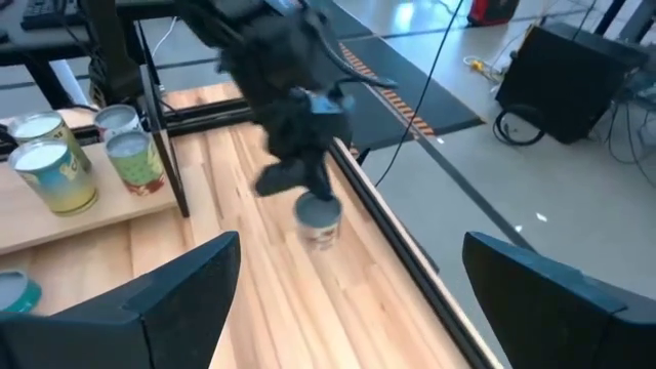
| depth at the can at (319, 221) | 0.43 metres |
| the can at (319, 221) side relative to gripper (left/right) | Left |
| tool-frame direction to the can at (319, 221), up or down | Down |
